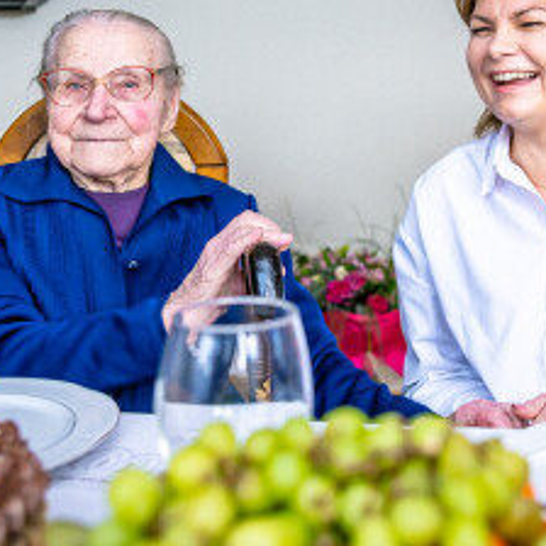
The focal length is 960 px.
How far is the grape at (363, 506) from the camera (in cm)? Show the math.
Edge pixels: (338, 521), (384, 495)
Real span: about 2.7 cm
Span in the image = sqrt((384 - 338)^2 + (521 - 495)^2) = 53 px
Depth = focal length * real span / span in the image = 960 * 2.7 / 53 = 48.9 cm
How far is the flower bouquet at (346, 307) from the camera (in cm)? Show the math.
Edge pixels: (371, 241), (393, 391)
Real span: about 39.9 cm
Span in the image = sqrt((393 - 371)^2 + (391 - 241)^2) = 152 px
Depth = focal length * real span / span in the image = 960 * 39.9 / 152 = 252.0 cm
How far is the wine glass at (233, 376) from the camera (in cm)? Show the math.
Edge pixels: (154, 383), (313, 383)
Real span: about 10.5 cm
Span in the image = 313 - 154 = 159 px
Depth = focal length * real span / span in the image = 960 * 10.5 / 159 = 63.4 cm
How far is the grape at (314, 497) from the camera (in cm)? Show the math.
Edge pixels: (314, 475), (314, 525)
Real span: about 2.5 cm
Span in the image = 525 - 475 = 50 px
Depth = focal length * real span / span in the image = 960 * 2.5 / 50 = 48.0 cm
